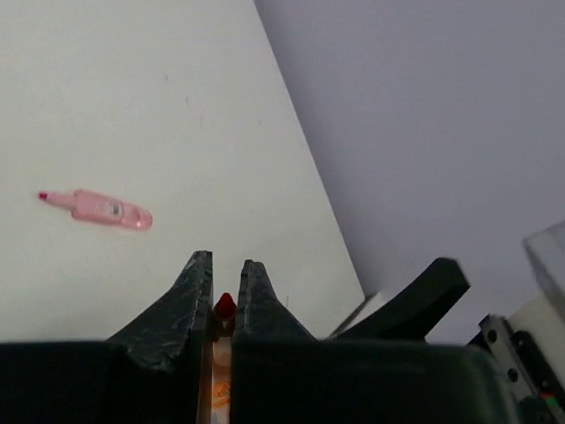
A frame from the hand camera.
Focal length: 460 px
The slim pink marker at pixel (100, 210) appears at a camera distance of 40.3 centimeters.
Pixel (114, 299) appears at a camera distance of 40.1 centimeters.
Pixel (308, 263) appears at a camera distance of 68.5 centimeters.
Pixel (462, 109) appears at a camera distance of 70.1 centimeters.
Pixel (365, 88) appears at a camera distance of 76.6 centimeters.
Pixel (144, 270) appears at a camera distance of 43.8 centimeters.
